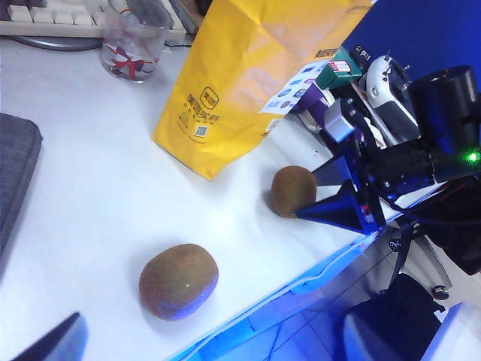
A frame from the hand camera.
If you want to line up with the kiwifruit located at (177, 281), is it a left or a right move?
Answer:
The kiwifruit located at (177, 281)? left.
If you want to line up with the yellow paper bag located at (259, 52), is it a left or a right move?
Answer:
The yellow paper bag located at (259, 52)? right.
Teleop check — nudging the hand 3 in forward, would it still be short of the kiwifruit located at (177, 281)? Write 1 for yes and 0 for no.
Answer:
1
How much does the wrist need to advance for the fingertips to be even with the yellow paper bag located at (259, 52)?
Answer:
Around 255 mm to go.
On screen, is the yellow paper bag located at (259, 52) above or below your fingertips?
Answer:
The yellow paper bag located at (259, 52) appears above the fingertips in the image.
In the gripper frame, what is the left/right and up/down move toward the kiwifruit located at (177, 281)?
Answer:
It's 49 mm left and 129 mm down.
